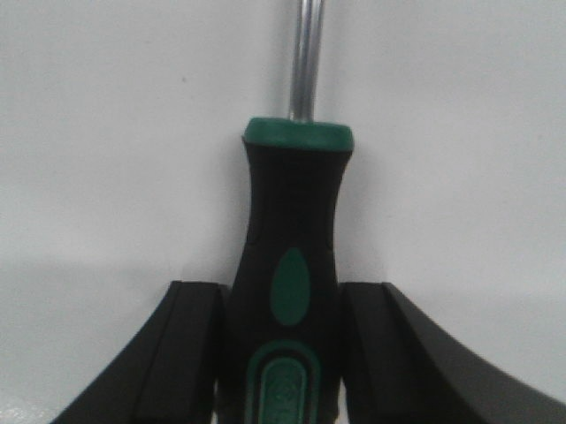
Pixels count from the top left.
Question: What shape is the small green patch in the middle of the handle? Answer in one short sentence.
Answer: It is a pointed oval, like a teardrop or leaf.

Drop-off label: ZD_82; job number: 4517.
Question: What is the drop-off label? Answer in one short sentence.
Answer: The drop-off label is ZD_82.

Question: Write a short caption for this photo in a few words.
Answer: Screwdriver on a pale surface

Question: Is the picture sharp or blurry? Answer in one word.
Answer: Blurry

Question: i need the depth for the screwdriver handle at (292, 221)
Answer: About 4.0 inches

